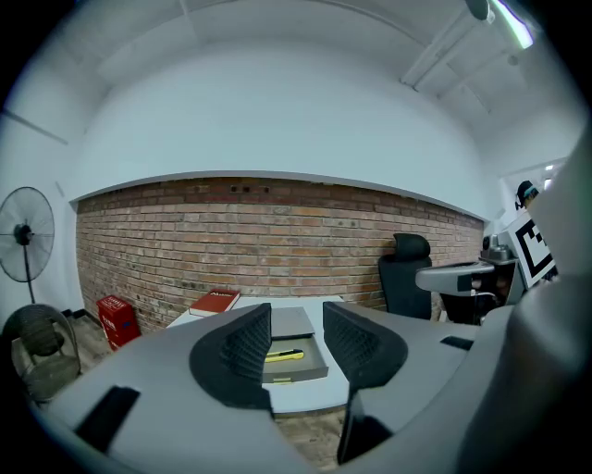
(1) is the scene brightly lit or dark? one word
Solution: Bright
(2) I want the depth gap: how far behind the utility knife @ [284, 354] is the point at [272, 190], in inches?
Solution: 16.4 inches
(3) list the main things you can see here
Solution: A white table with a grey box and a yellow utility knife, a red book, a red box, a fan, chairs, a brick wall and the gripper's dark fingers.
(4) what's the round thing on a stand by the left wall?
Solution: It's a large metal fan.
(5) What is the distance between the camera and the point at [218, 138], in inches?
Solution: 22.7 inches
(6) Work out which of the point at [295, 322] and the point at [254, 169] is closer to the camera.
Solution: the point at [295, 322]
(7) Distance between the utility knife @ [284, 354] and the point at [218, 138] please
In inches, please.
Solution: 37.5 inches
